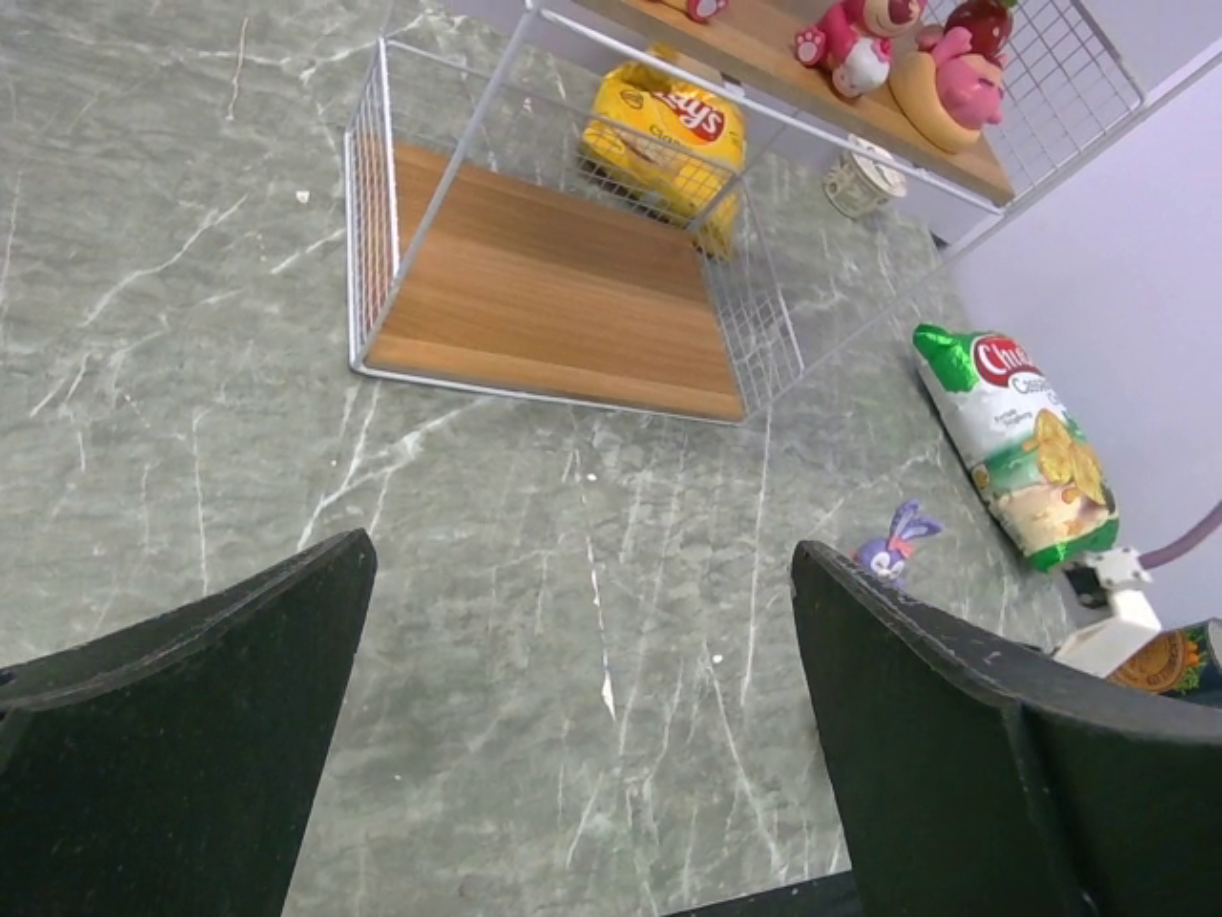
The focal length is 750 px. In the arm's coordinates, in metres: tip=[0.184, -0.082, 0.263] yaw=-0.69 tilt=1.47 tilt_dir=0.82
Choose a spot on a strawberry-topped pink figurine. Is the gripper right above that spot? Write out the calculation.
Strawberry-topped pink figurine: at (846, 42)
Spot straight below the gripper: (296, 762)
Error right in the image ≈ 0.108 m
Error up in the image ≈ 0.265 m
Image right, in the arm's axes = (cos(yaw), sin(yaw)) = (cos(-0.69), sin(-0.69)) = (0.771, -0.637)
Image up, in the arm's axes = (-sin(yaw), cos(yaw)) = (0.637, 0.771)
Move = error right × image right + error up × image up = 0.108 × (0.771, -0.637) + 0.265 × (0.637, 0.771) = (0.252, 0.136) m
Goal = tip + move = (0.184, -0.082) + (0.252, 0.136) = (0.436, 0.054) m
Distance to move = √(0.252² + 0.136²) = 0.286 m
Lined up (within 0.02 m)? 0.286 ≥ 0.02, so no
